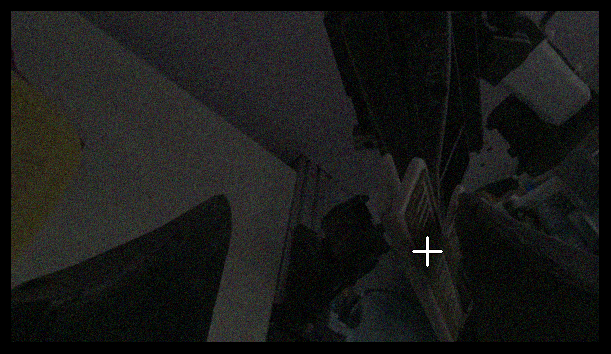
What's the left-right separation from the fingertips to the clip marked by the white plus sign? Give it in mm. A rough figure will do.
26mm to the right

